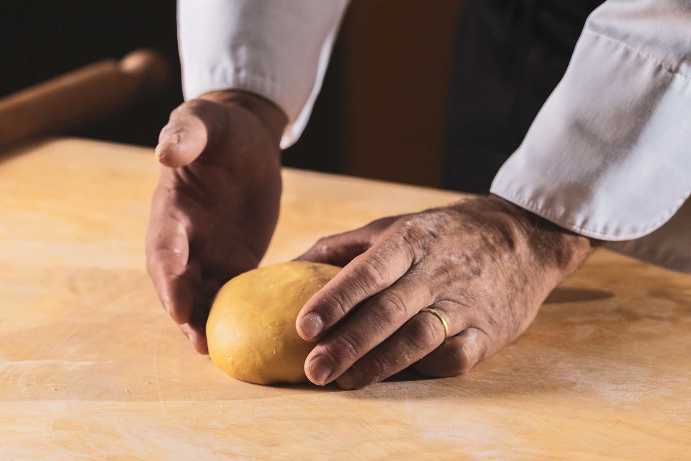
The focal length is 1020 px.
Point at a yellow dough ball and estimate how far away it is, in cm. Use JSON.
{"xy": [265, 322], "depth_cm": 57.9}
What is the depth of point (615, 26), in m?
0.618
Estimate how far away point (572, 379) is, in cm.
58.5
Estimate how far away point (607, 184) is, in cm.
60.8
